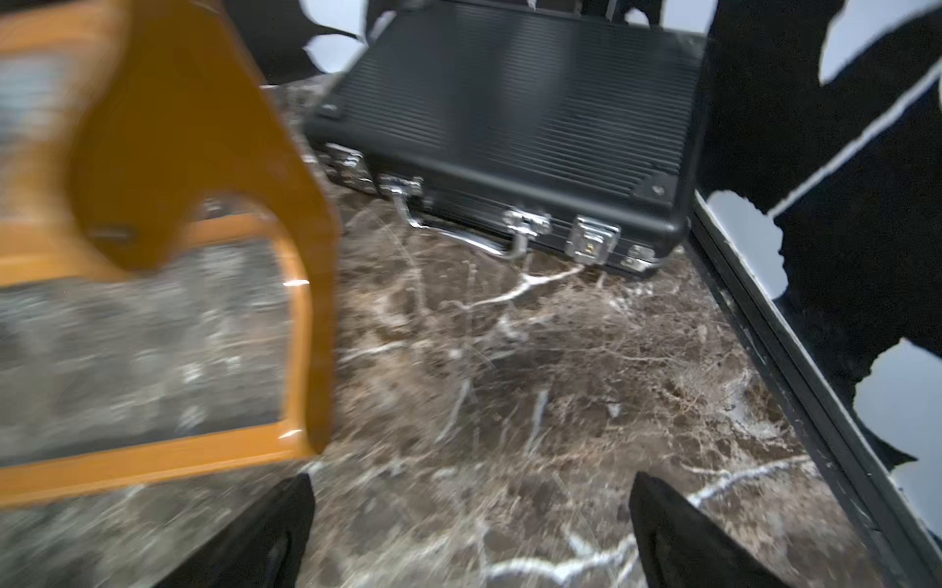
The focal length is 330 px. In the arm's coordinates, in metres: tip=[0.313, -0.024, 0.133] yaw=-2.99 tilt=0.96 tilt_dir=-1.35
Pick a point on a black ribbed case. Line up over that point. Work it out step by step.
Black ribbed case: at (541, 113)
Spot straight below the gripper: (486, 491)
Offset right in the image ≈ 0.049 m
Offset up in the image ≈ 0.235 m
Image right, in the arm's axes = (cos(yaw), sin(yaw)) = (cos(-2.99), sin(-2.99)) = (-0.989, -0.151)
Image up, in the arm's axes = (-sin(yaw), cos(yaw)) = (0.151, -0.989)
Move = offset right * image right + offset up * image up = 0.049 * (-0.989, -0.151) + 0.235 * (0.151, -0.989) = (-0.013, -0.240) m
Goal = tip + move = (0.313, -0.024) + (-0.013, -0.240) = (0.300, -0.264) m
Length of the move = sqrt((-0.013)^2 + (-0.240)^2) = 0.240 m
Lined up before the move (within 0.02 m)? 0.240 >= 0.02, so no
